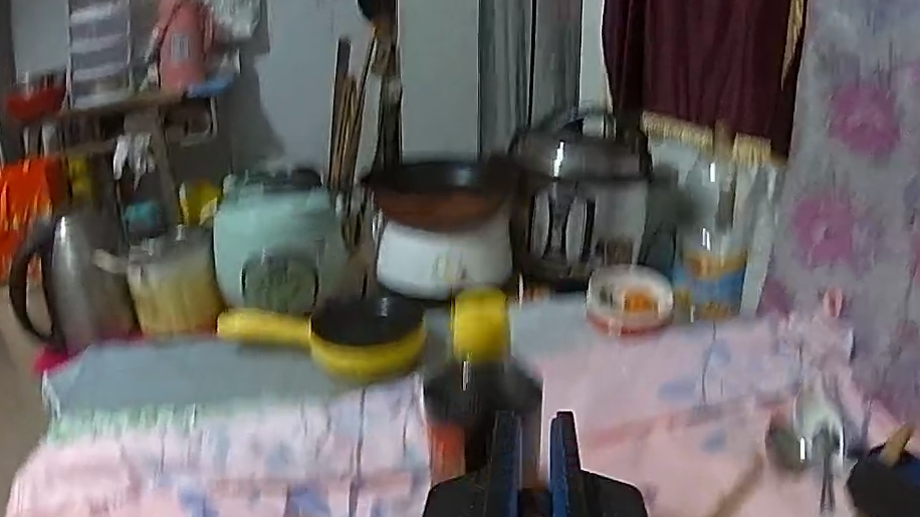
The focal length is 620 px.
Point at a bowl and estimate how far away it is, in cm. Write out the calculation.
Position in the image: (630, 294)
Opposite edges: (586, 300), (674, 300)
Size in the image = 674 - 586 = 88 px
Real size: about 12.5 cm
Depth = focal length * real size / size in the image = 620 * 12.5 / 88 = 88.1 cm
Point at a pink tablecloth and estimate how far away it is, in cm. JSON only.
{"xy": [212, 516], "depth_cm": 50.1}
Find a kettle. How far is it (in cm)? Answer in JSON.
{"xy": [64, 275], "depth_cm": 75.8}
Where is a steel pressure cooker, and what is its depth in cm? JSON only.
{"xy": [582, 195], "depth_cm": 97.1}
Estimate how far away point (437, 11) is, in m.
2.115
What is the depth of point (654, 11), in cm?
103.6
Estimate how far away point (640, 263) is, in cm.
108.4
